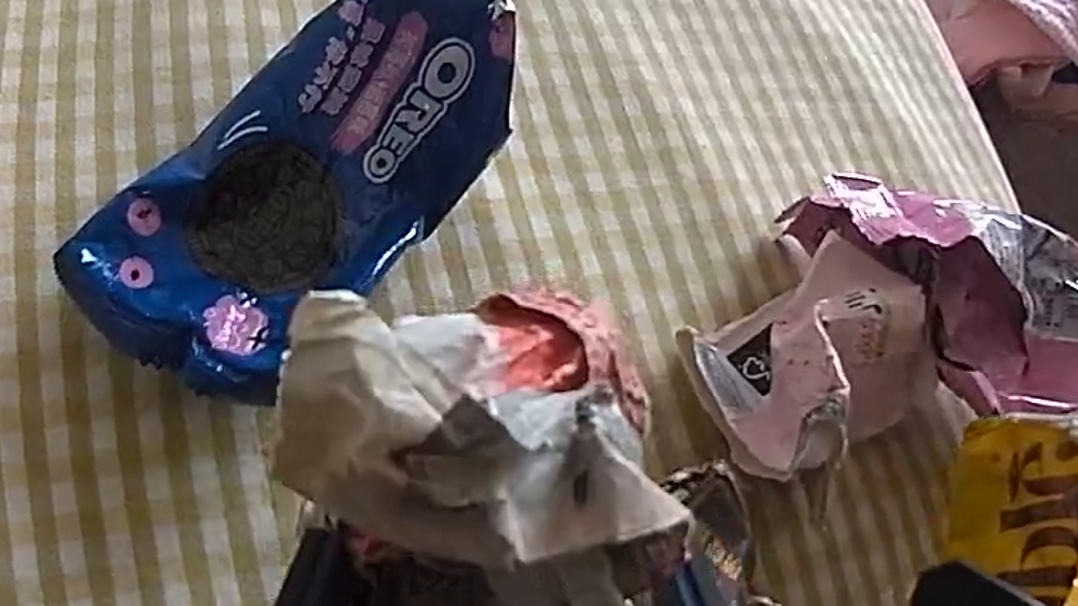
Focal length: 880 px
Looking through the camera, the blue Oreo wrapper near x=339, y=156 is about 19.3 centimetres away.
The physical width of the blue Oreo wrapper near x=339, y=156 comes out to 5.1 centimetres.
